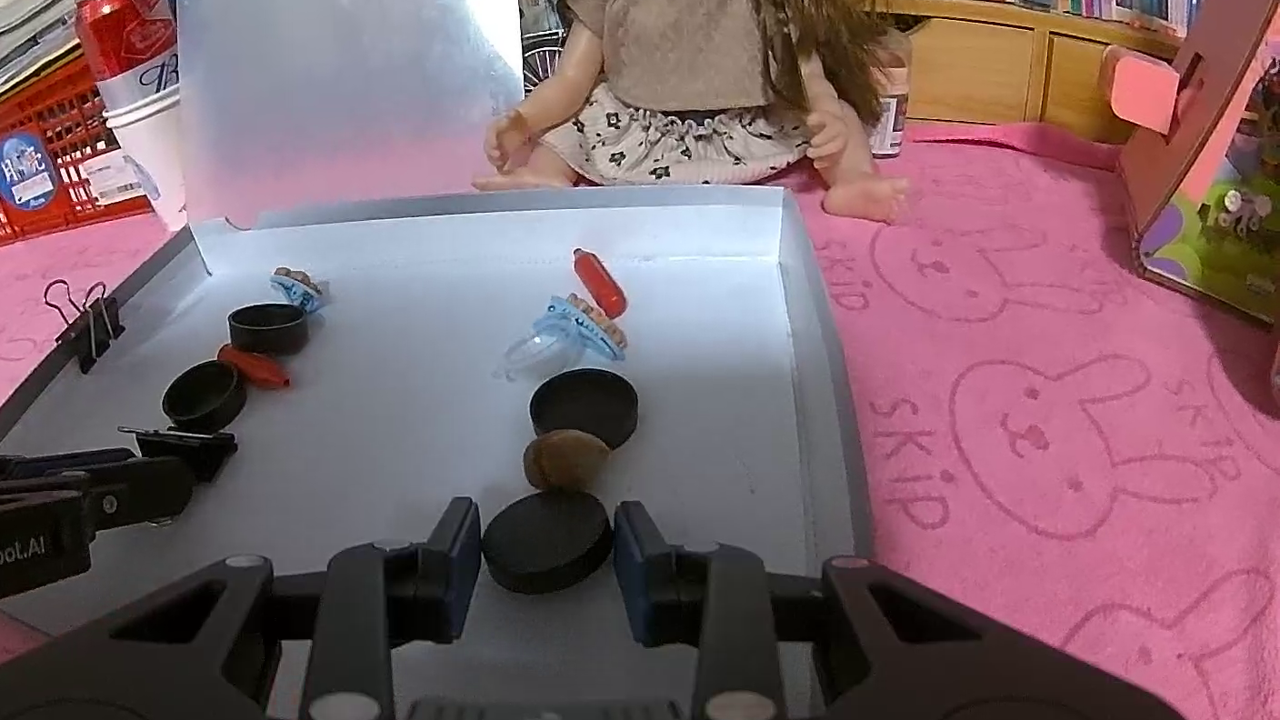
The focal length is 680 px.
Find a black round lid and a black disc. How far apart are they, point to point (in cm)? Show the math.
Black round lid: at (595, 403), depth ≈ 21.1 cm
Black disc: at (545, 543), depth ≈ 16.5 cm
Gap across the image ≈ 3.5 cm
Depth gap = 21.1 − 16.5 = 4.6 cm
Distance = √(gap across the image² + depth gap²) = √(3.5² + 4.6²) = 5.8 cm
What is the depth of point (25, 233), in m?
0.513
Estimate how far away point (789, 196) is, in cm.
25.1
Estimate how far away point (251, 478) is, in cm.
21.2
